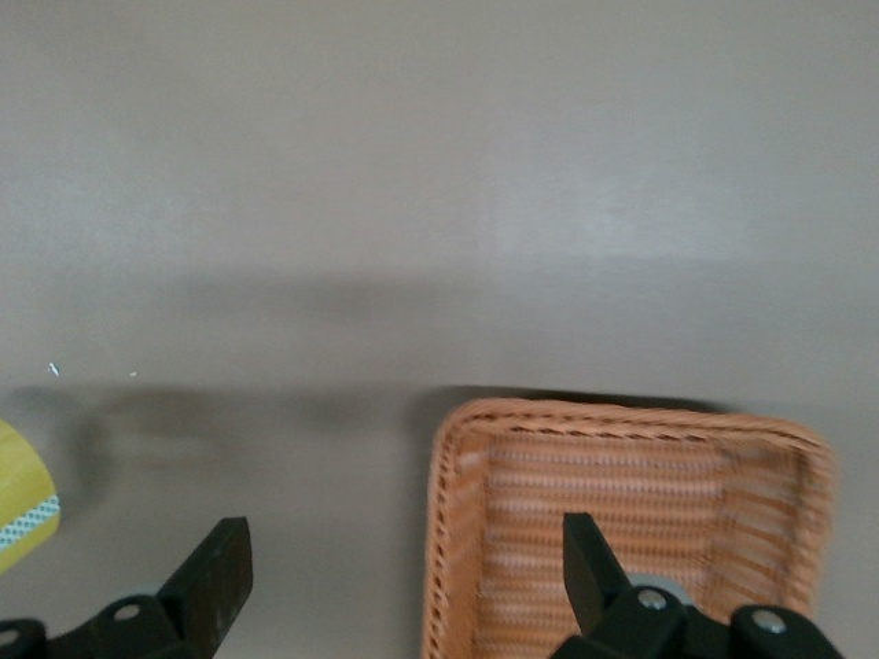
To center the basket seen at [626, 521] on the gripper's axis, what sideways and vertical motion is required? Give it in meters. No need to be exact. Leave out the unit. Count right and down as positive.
(0.15, 0.11)

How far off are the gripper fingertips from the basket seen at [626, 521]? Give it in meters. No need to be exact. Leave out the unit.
0.28

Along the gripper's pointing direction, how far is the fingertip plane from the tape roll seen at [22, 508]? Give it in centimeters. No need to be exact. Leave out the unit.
12

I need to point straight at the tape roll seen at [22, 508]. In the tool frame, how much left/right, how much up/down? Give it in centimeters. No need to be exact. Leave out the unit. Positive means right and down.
(-22, 5)

